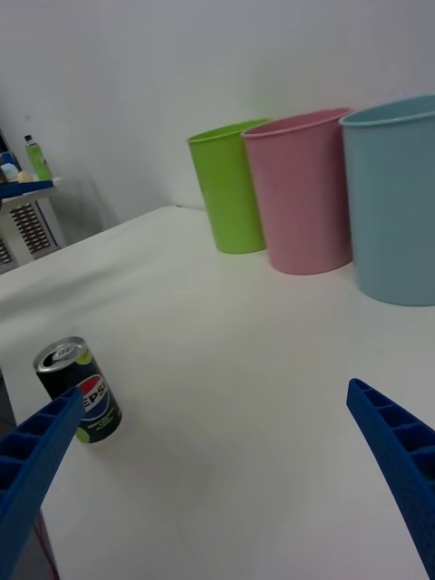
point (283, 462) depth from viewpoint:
0.301 m
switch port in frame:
false
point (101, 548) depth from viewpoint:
0.272 m
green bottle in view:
true
